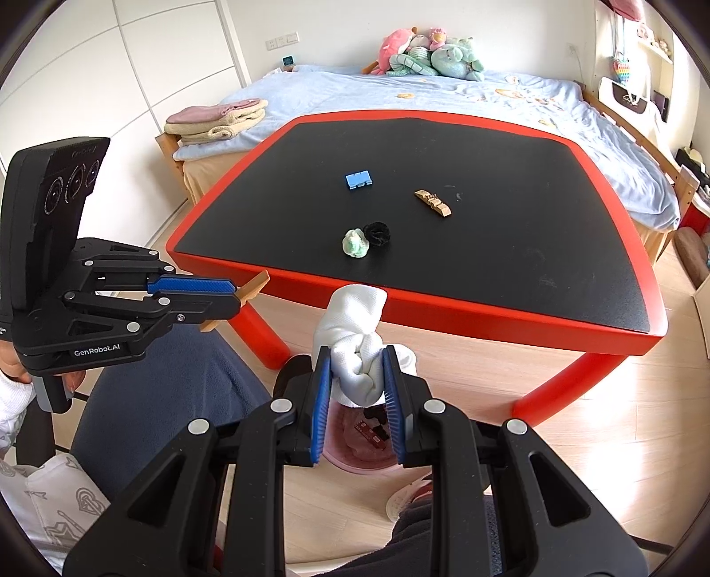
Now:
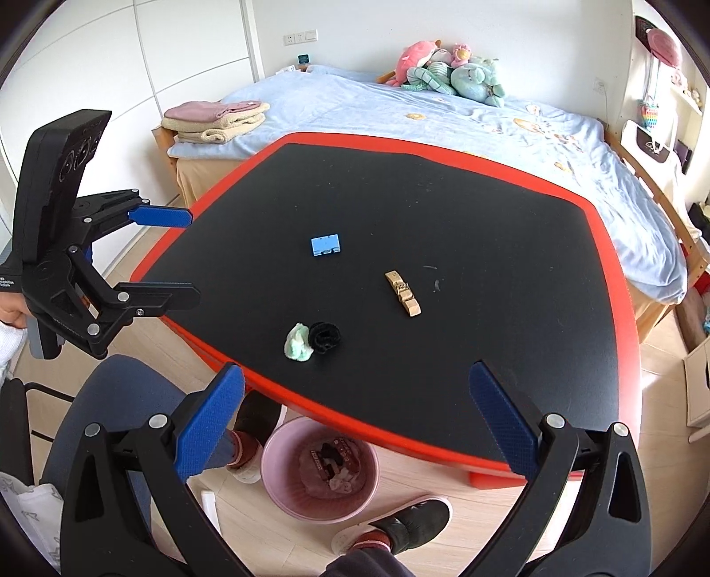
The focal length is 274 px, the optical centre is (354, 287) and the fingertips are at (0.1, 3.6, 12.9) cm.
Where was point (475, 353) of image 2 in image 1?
[505, 239]
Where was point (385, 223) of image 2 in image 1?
[404, 162]
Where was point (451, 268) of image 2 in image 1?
[468, 185]
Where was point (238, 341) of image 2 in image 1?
[294, 257]
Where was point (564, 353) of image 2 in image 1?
[577, 242]
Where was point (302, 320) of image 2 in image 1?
[353, 228]
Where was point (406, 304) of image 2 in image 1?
[438, 208]
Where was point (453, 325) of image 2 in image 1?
[481, 220]
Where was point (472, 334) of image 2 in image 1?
[498, 226]
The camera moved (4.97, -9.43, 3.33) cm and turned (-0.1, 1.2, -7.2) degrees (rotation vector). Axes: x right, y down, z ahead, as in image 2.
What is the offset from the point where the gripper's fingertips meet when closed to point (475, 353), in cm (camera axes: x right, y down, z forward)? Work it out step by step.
Match in image 1: (505, 239)
Lens distortion: too large to triangulate
Depth by eye ≈ 22.9 cm
Right of the camera ≈ 11.1 cm
Down from the camera ≈ 6.1 cm
Offset = (right, down, depth) - fingertips = (11.1, 6.1, 22.9) - (0.1, 3.6, 12.9) = (11.0, 2.5, 10.0) cm
Between the fingers? no
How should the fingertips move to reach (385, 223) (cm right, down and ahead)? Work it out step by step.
Match in image 1: (404, 162)
Lens distortion: too large to triangulate
Depth by eye ≈ 34.5 cm
Right of the camera ≈ 4.0 cm
Down from the camera ≈ -8.3 cm
Offset = (right, down, depth) - fingertips = (4.0, -8.3, 34.5) - (0.1, 3.6, 12.9) = (3.9, -11.9, 21.6) cm
Between the fingers? no
